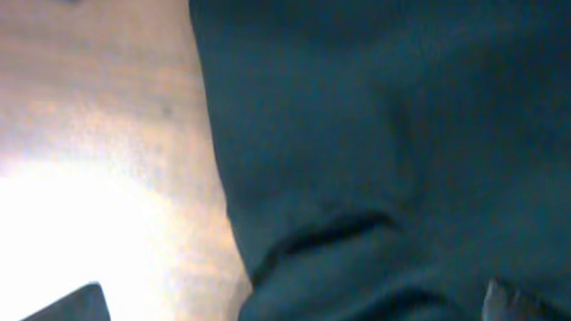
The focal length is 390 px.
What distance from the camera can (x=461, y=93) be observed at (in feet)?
0.727

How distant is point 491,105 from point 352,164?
0.288 feet

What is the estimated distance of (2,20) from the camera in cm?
25.6

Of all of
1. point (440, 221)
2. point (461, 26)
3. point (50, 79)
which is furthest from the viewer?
point (50, 79)

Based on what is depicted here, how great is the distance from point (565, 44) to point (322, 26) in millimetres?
135

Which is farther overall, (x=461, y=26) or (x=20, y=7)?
(x=20, y=7)

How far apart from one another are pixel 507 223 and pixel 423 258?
0.055 m

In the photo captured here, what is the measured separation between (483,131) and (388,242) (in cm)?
9.0

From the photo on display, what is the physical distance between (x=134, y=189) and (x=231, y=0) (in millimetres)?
140

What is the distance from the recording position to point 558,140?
214mm

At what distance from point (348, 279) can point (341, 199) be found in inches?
2.15

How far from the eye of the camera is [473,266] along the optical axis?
0.795ft

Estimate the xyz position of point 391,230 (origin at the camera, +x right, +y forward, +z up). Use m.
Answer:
(0.068, 0.247, -0.045)

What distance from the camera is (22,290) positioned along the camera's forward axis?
0.295m

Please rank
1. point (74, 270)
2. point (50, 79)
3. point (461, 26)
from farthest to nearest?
point (74, 270) → point (50, 79) → point (461, 26)

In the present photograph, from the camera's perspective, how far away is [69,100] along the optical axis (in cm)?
26.0

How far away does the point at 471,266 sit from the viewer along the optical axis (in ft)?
0.796

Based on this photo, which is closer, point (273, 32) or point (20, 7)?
point (273, 32)

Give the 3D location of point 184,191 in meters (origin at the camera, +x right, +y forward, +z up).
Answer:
(-0.068, 0.263, -0.021)

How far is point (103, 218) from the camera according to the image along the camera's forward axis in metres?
0.274

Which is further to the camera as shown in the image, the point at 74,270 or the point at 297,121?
the point at 74,270

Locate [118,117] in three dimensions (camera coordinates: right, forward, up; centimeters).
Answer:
(-11.0, 25.9, 2.8)

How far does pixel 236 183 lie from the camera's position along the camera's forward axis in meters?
0.242
